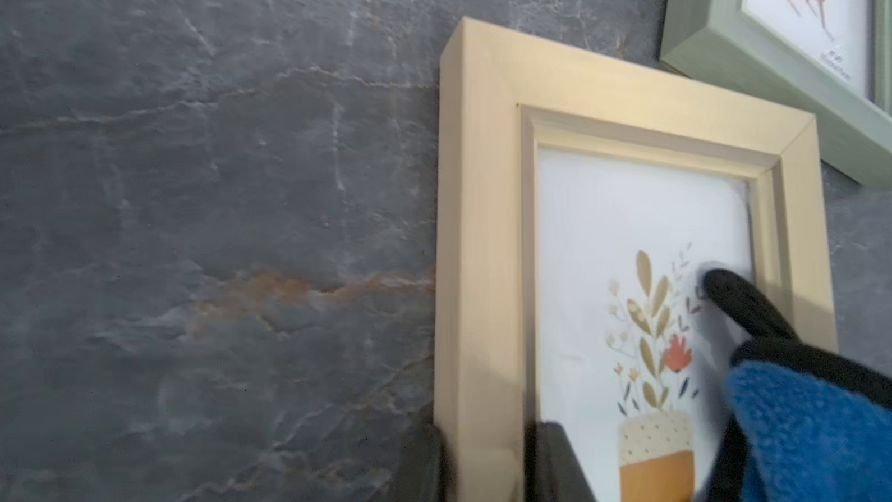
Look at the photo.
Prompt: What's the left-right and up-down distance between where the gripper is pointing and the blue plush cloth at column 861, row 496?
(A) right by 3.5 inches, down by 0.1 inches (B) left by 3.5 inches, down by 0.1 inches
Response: (A)

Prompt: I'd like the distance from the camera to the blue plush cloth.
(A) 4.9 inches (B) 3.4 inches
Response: (B)

